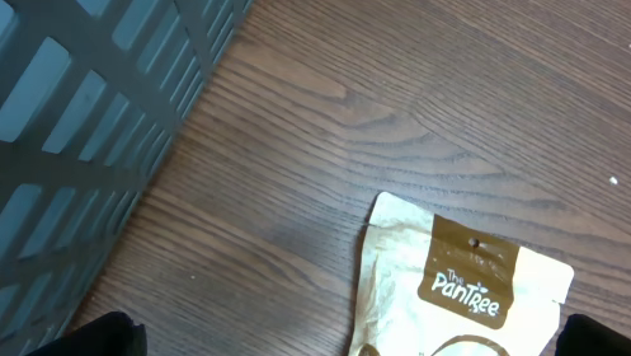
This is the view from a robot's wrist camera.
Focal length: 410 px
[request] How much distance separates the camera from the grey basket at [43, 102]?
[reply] Estimated at 0.12 metres.
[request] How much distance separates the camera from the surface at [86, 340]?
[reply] Estimated at 0.08 metres.
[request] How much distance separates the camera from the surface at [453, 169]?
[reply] Estimated at 0.30 metres.
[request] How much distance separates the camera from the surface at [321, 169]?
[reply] Estimated at 0.29 metres.
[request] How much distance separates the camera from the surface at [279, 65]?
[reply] Estimated at 0.30 metres.
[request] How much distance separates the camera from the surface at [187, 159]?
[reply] Estimated at 0.29 metres.
